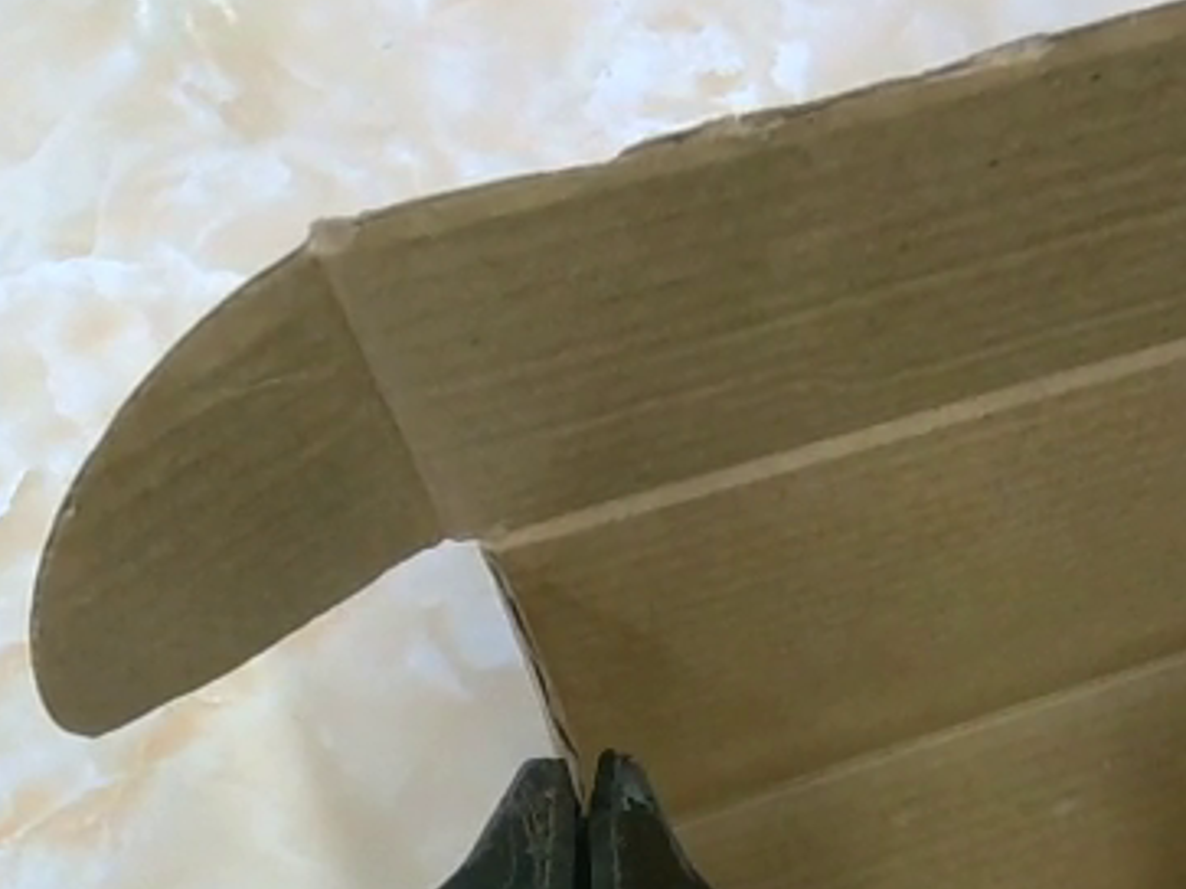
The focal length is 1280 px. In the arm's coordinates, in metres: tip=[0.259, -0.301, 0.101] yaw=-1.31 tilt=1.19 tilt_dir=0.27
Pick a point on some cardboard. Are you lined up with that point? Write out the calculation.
Cardboard: pixel (1040, 465)
Spot straight below the gripper: (601, 885)
Offset right in the image ≈ 0.053 m
Offset up in the image ≈ 0.037 m
Image right, in the arm's axes = (cos(yaw), sin(yaw)) = (cos(-1.31), sin(-1.31)) = (0.258, -0.966)
Image up, in the arm's axes = (-sin(yaw), cos(yaw)) = (0.966, 0.258)
Move = offset right × image right + offset up × image up = 0.053 × (0.258, -0.966) + 0.037 × (0.966, 0.258) = (0.049, -0.042) m
Target = tip + move = (0.259, -0.301) + (0.049, -0.042) = (0.308, -0.343) m
Distance to move = √(0.049² + (-0.042)²) = 0.065 m
Lined up (within 0.02 m)? 0.065 ≥ 0.02, so no
